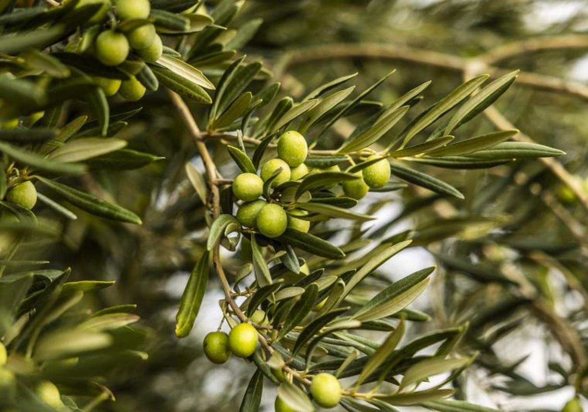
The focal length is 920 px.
Report the depth value at the narrow green leaf near (90, 203). Answer: 444 millimetres
gripper aperture needed for the cluster of olives near (254, 189)? Answer: 39 millimetres
Estimate the unripe olive near (292, 148)'s real width, not how big it looks in the image. Answer: 16 millimetres
distance from camera to the cluster of olives near (254, 189)? Answer: 458 millimetres
